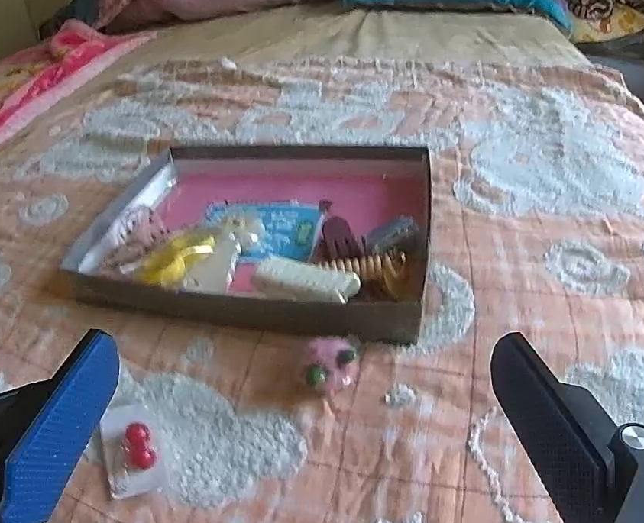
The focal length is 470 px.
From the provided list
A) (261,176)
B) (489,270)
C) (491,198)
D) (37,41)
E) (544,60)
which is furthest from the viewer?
(37,41)

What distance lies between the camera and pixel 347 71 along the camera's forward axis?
0.76 metres

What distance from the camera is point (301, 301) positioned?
12.40 inches

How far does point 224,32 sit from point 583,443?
1.29m

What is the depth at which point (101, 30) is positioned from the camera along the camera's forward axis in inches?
51.39

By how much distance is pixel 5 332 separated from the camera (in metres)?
0.35

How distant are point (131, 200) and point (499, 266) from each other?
1.194 ft

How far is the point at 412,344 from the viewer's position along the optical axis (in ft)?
1.07

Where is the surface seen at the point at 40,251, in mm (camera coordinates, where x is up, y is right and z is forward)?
(3, -303, 442)

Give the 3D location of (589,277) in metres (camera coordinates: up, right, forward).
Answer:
(-0.019, 0.223, 0.347)

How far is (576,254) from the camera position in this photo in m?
0.37

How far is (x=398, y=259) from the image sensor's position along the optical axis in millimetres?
350

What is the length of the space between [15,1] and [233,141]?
281.1cm

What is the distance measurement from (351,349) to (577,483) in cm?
22.8

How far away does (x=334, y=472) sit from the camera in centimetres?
26.3

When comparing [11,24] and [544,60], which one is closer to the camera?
[544,60]

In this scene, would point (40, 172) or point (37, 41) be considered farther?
point (37, 41)

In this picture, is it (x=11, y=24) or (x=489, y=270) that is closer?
(x=489, y=270)

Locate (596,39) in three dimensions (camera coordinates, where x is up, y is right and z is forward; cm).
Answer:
(71.8, 94.3, 125.7)

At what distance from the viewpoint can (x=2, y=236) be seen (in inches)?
18.49

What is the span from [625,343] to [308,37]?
3.085ft

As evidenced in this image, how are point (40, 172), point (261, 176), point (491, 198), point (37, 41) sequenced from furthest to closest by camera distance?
1. point (37, 41)
2. point (40, 172)
3. point (261, 176)
4. point (491, 198)

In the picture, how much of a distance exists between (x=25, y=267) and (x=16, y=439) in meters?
0.44
